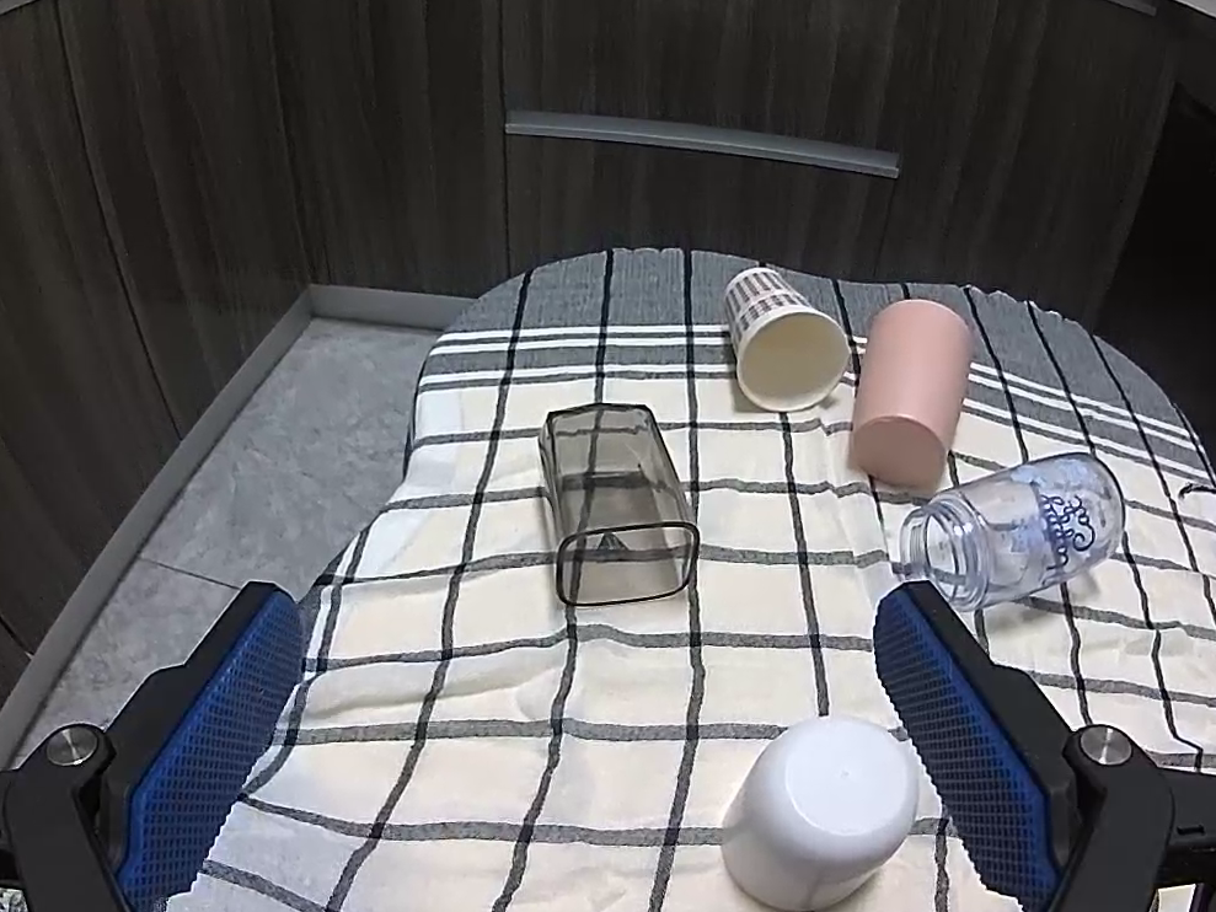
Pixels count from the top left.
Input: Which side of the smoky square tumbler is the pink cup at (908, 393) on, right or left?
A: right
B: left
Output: A
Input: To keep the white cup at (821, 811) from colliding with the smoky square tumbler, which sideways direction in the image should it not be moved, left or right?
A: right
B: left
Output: B
